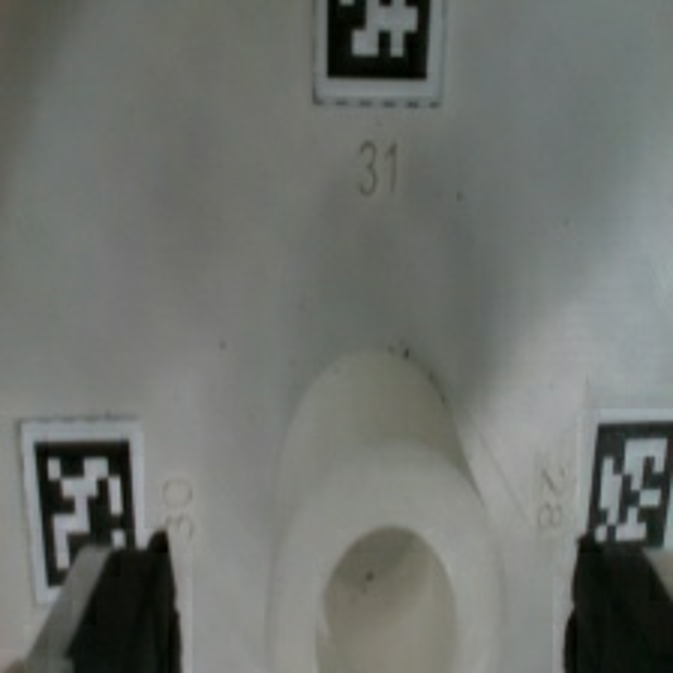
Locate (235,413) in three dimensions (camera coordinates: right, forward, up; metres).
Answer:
(-0.023, 0.103, -0.010)

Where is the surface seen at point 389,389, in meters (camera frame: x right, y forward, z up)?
(0.009, 0.092, -0.006)

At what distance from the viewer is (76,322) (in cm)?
9.7

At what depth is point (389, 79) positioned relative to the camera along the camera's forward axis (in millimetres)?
94

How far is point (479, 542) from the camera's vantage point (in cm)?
8.3

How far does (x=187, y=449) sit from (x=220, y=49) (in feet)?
0.157

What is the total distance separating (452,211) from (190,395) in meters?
0.060

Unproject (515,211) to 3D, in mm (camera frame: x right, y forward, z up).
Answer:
(37, 100, 14)

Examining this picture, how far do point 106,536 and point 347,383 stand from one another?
0.193 feet

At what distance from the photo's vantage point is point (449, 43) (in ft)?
0.308

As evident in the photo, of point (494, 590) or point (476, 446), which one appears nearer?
point (494, 590)

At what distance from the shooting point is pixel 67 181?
93 mm

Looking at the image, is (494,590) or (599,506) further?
(599,506)

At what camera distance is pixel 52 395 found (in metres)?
0.099

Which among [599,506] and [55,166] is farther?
[599,506]

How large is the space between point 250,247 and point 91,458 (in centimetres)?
4.4

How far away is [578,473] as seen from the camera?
0.112m

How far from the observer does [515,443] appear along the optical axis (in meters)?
0.110

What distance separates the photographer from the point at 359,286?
10.1 cm

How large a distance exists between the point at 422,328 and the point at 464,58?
1.26 inches

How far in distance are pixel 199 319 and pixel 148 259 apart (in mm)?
12
